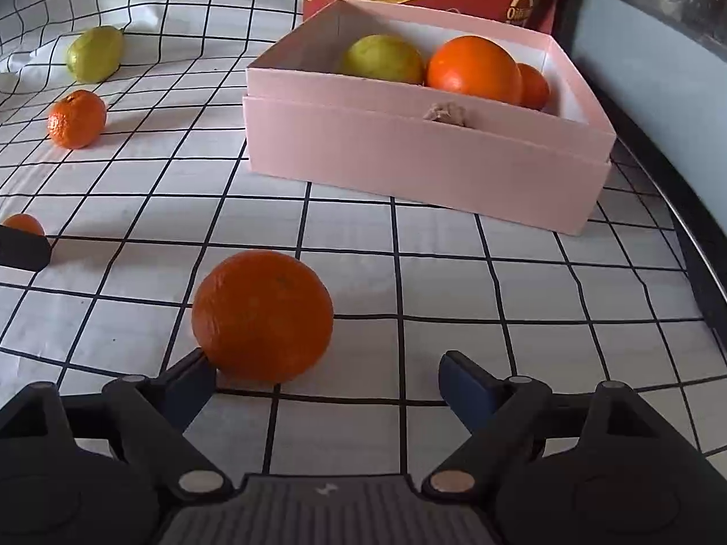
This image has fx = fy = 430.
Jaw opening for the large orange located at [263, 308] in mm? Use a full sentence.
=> The real width of the large orange located at [263, 308] is roughly 43 mm.
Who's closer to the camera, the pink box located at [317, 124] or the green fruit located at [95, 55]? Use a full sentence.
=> Of the two, the pink box located at [317, 124] and the green fruit located at [95, 55], the one nearest the camera is the pink box.
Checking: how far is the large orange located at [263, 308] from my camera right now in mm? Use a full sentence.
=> The z-distance from the camera to the large orange located at [263, 308] is 119 mm.
